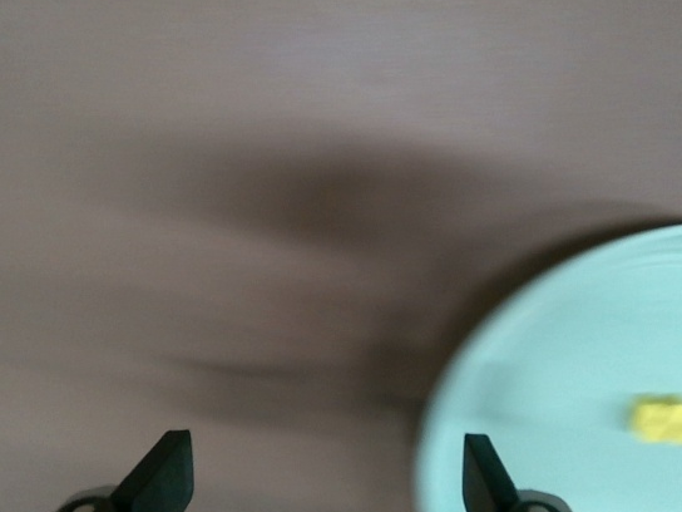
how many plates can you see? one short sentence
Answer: There is one plate in view.
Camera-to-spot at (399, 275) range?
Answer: 19.2 cm.
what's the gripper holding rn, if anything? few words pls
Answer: nothing, jaws are empty
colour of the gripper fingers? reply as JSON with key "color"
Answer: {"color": "black"}
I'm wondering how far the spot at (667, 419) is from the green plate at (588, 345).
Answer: 4.7 cm.
